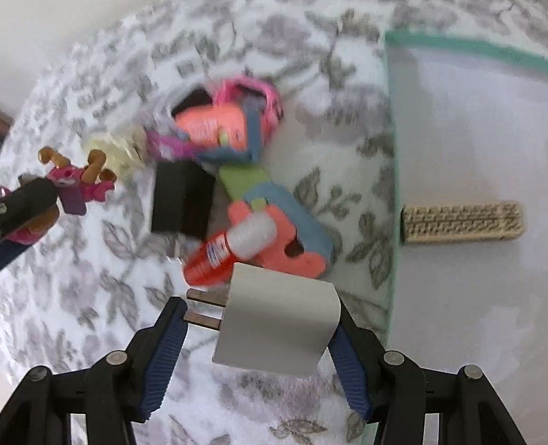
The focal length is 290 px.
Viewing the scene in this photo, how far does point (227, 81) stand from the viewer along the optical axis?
0.727 feet

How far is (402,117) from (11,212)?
0.797 feet

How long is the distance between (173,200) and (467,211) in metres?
0.181

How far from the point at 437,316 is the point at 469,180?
0.295 ft

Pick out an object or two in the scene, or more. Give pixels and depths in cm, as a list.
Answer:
- black adapter [182,202]: 17.6 cm
- white plug adapter [275,328]: 10.2 cm
- red glue bottle [228,249]: 15.8 cm
- patterned box [461,223]: 14.0 cm
- orange-blue toy [284,239]: 16.7 cm

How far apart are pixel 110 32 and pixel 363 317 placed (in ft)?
2.024

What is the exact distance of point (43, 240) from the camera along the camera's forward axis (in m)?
0.278

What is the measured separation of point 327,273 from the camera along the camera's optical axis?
0.174 m

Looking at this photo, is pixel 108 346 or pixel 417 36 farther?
pixel 108 346

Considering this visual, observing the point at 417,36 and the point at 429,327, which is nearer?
the point at 429,327

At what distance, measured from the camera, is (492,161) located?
15.4cm

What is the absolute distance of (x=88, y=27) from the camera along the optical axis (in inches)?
17.82

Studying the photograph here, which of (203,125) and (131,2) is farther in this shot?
(131,2)

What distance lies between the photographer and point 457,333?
136mm

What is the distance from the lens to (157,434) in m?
0.170

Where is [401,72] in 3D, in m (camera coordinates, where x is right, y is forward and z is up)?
(0.104, 0.190, 0.119)

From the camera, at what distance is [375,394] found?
0.066 meters

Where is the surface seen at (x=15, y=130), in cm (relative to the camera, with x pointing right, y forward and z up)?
(-62.6, 45.7, 23.3)
